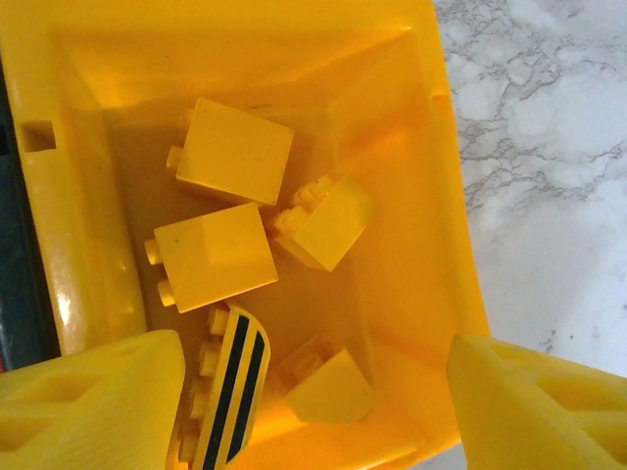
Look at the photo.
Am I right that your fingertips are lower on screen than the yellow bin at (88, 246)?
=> Yes.
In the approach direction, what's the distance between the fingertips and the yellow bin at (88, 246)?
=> Approx. 0.9 cm.
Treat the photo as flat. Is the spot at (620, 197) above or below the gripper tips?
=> The spot at (620, 197) appears above the gripper tips in the photo.
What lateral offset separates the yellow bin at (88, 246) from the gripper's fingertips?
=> Approximately 5.5 cm left.
